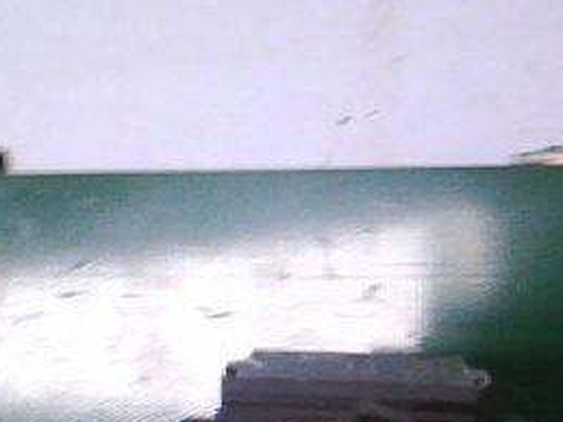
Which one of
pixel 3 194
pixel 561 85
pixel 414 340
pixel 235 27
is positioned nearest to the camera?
pixel 414 340

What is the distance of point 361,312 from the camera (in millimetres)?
220

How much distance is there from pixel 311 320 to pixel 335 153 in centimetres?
8.6

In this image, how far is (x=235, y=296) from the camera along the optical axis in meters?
0.226

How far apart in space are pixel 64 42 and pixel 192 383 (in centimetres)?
13.5

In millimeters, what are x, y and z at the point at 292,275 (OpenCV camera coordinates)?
(2, 13, 224)

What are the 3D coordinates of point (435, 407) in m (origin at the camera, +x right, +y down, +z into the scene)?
(0.016, 0.020, 0.110)

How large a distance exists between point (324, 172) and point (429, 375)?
11.2 centimetres

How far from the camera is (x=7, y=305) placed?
236 millimetres

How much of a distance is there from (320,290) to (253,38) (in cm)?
10.9

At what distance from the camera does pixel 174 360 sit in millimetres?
227

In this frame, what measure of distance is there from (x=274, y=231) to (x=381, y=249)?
0.023m

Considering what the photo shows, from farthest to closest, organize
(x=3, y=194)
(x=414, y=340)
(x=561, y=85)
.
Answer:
1. (x=561, y=85)
2. (x=3, y=194)
3. (x=414, y=340)

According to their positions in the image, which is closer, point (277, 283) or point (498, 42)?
point (277, 283)

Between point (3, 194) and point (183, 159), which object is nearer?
point (3, 194)

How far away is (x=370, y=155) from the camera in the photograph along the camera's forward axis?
296mm

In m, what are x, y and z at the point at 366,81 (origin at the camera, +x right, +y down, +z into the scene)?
(0.024, -0.036, 0.299)

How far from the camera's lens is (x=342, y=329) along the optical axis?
220 millimetres

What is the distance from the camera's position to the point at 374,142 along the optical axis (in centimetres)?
29.6

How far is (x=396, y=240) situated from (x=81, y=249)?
6.9cm

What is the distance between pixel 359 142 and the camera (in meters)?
0.297

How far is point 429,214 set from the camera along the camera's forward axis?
220mm

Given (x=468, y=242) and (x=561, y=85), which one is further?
(x=561, y=85)
